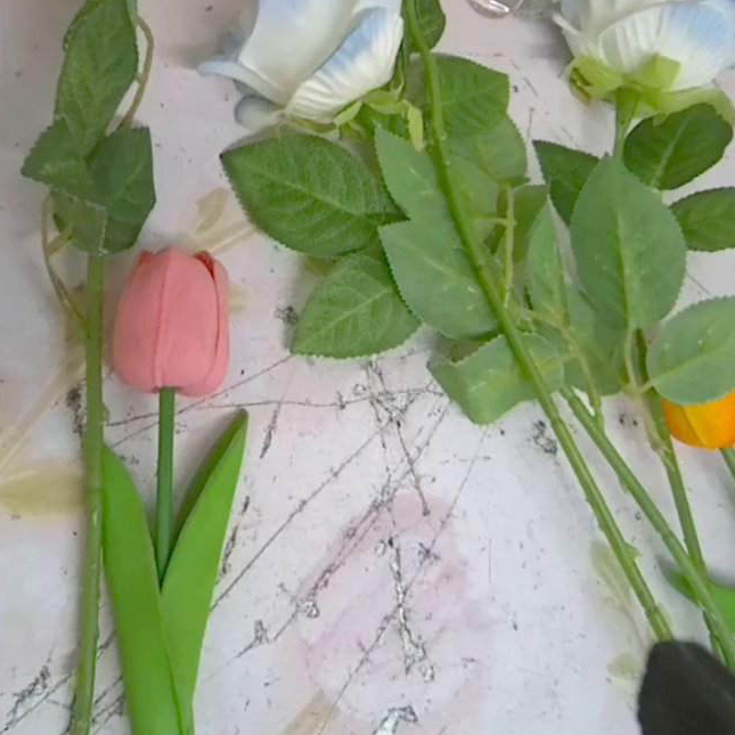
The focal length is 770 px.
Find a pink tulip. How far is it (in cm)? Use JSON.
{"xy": [171, 315], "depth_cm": 22.8}
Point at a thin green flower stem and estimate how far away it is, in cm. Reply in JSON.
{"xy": [467, 234], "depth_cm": 28.0}
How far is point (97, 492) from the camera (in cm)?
23.2
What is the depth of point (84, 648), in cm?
22.5
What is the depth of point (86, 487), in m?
0.239
